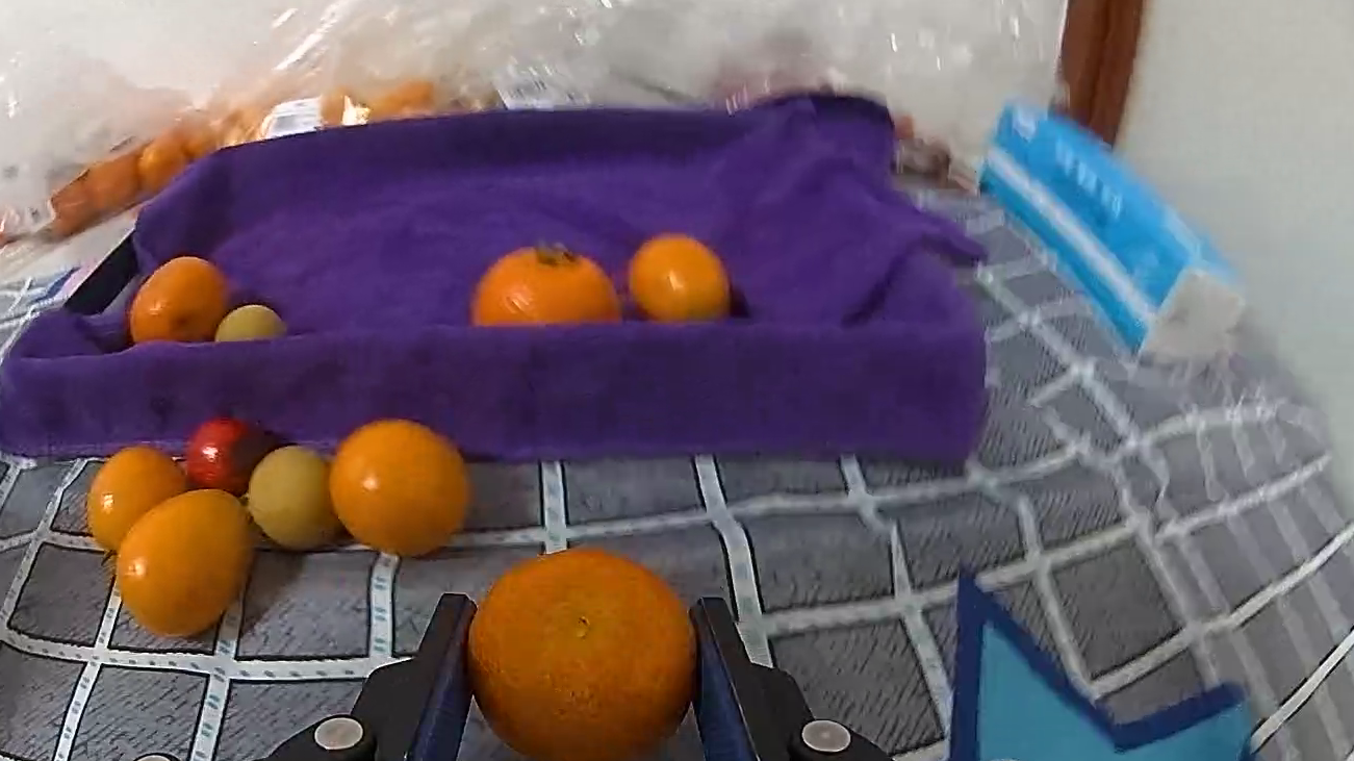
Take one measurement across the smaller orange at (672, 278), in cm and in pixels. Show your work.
Actual size: about 3.1 cm
Endpoints: (629, 278), (727, 278)
Apparent size = 727 - 629 = 98 px
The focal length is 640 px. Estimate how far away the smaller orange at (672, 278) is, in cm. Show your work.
Depth = focal length * actual size / apparent size = 640 * 3.1 / 98 = 20.2 cm
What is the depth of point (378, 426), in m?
0.15
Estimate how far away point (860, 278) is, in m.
0.20
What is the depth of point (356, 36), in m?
0.33
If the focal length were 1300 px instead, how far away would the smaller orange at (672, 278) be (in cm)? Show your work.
Depth = focal length * actual size / apparent size = 1300 * 3.1 / 98 = 41.1 cm
